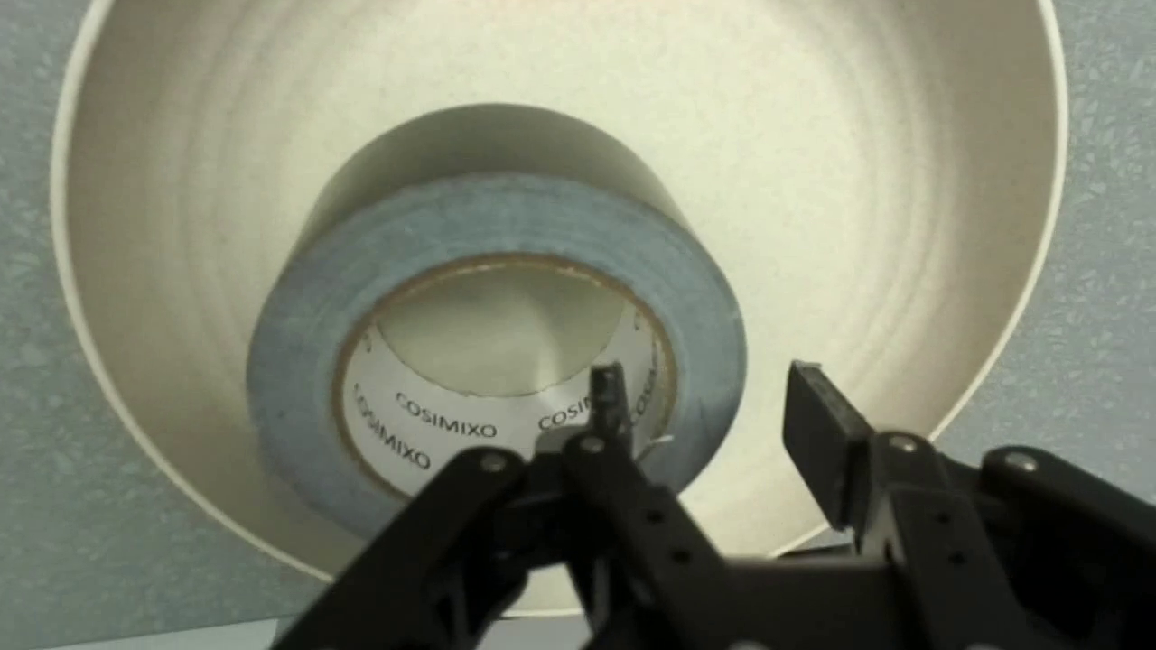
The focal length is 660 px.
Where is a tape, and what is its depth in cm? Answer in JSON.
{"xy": [487, 213], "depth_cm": 12.5}
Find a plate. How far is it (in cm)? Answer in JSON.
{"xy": [868, 162], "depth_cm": 19.0}
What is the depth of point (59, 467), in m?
0.222
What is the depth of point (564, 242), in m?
0.130
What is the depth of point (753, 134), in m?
0.188
